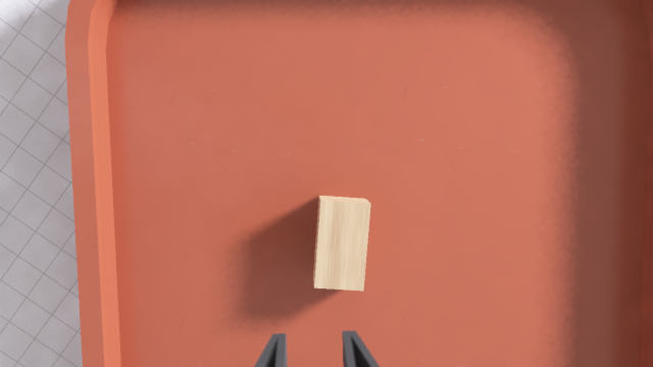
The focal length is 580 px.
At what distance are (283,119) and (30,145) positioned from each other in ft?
0.31

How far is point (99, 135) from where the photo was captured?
201mm

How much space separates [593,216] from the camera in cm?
22.4

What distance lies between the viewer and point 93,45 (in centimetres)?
19.7

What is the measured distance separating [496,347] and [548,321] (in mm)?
23

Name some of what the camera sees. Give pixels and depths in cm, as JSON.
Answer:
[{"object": "block", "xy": [341, 243], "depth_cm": 20.5}, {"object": "tray", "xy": [390, 118], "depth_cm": 21.7}]

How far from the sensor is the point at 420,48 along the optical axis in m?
0.21

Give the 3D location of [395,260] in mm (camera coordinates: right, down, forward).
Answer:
(26, 29, 222)

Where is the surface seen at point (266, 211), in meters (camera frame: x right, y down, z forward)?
(-0.022, 0.011, 0.218)

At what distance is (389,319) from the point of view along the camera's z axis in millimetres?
224

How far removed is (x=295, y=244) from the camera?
220 mm

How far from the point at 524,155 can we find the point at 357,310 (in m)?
0.09

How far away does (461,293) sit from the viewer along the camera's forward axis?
0.23 m

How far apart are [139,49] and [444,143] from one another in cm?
11.7

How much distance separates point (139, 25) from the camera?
20.9 cm
